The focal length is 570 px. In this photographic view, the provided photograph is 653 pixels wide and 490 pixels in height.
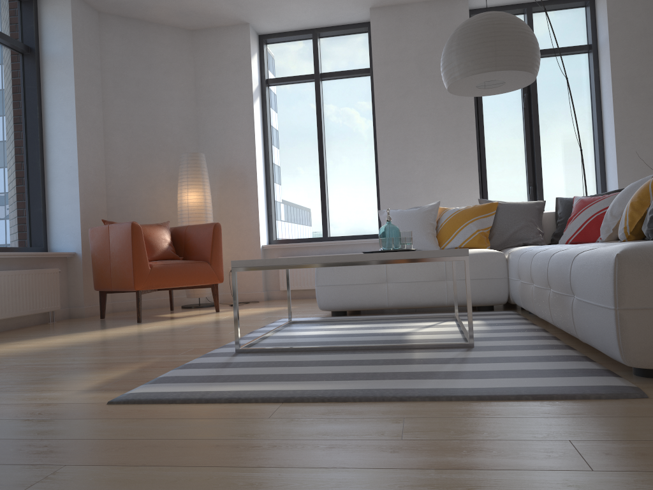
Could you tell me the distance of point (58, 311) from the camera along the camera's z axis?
4.98 metres

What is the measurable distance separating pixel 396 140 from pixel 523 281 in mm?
2919

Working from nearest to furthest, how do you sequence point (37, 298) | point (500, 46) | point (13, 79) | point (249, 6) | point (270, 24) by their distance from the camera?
point (500, 46), point (37, 298), point (13, 79), point (249, 6), point (270, 24)

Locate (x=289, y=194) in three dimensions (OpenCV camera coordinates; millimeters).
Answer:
(-428, -574, 6488)

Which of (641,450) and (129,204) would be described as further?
(129,204)

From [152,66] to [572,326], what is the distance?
5.12 metres

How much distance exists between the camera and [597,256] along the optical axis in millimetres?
1945

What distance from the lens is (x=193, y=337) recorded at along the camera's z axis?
3.37 meters

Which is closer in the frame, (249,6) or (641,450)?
(641,450)

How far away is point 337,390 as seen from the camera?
1.81 m

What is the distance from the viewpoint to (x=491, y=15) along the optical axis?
3339 millimetres

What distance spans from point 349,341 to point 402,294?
3.99 ft

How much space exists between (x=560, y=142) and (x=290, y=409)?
5299 millimetres

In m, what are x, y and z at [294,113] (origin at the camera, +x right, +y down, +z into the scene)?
(-0.37, -1.51, 6.49)

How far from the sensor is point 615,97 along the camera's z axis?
5.48 m

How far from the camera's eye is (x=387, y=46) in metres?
5.85

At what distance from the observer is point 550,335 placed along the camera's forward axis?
2.68 m

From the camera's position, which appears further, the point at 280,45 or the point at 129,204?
the point at 280,45

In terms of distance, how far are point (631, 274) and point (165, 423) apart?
1.45m

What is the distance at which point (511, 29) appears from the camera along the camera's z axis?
327 centimetres

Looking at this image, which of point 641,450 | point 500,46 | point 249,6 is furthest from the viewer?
point 249,6

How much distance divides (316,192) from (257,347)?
3.82m

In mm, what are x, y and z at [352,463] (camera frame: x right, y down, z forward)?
(55, 464, 1201)
